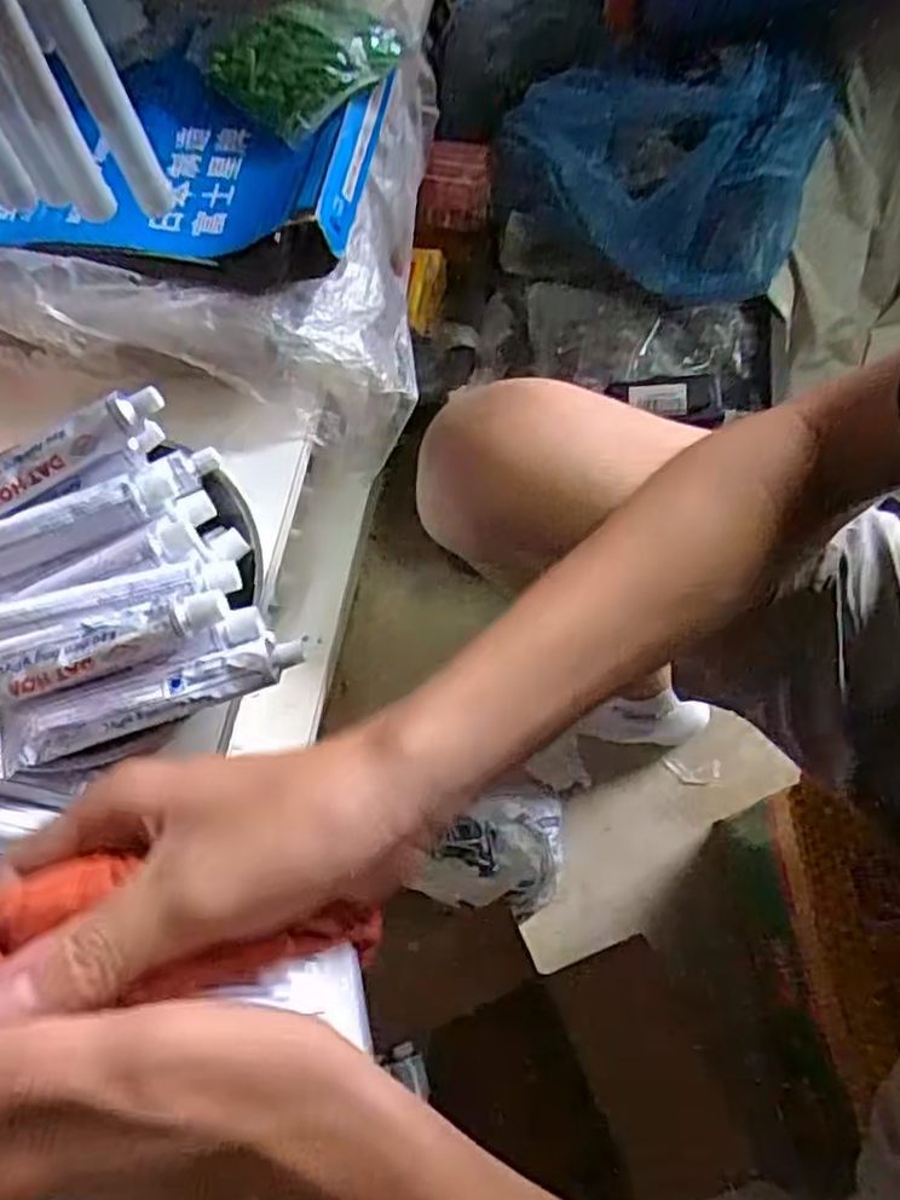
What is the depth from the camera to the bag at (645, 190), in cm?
76.0
